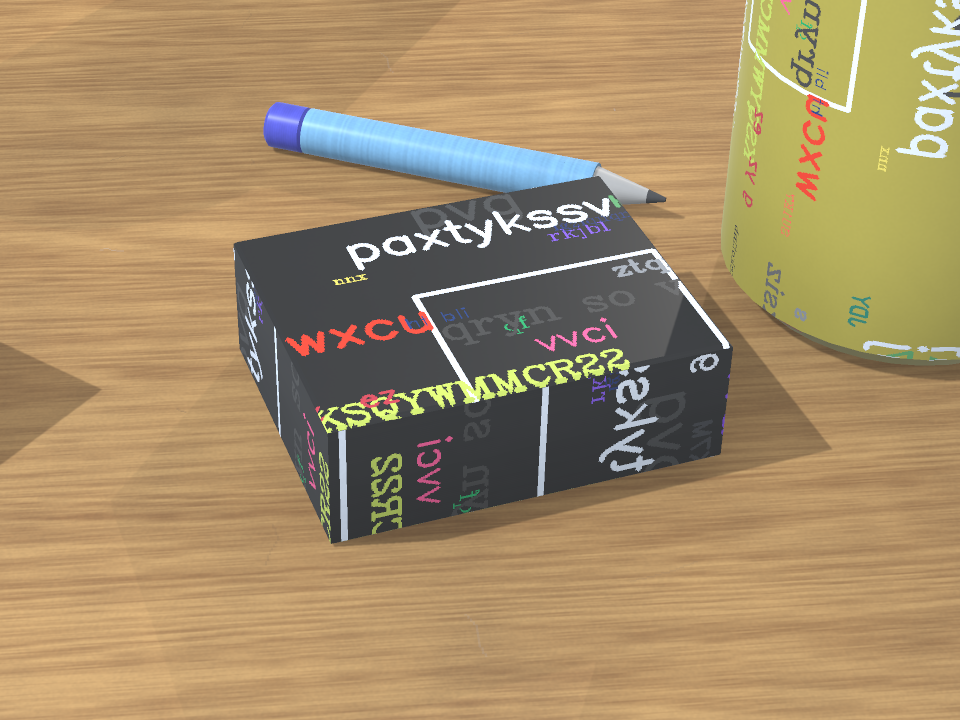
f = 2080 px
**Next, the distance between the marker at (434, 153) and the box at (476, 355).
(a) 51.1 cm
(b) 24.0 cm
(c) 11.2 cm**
(c)

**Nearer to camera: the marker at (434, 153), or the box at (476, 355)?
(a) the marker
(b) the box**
(b)

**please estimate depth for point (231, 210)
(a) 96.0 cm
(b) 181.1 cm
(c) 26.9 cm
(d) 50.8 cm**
(d)

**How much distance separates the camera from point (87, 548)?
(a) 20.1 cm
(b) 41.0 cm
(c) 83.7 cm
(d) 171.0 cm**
(b)

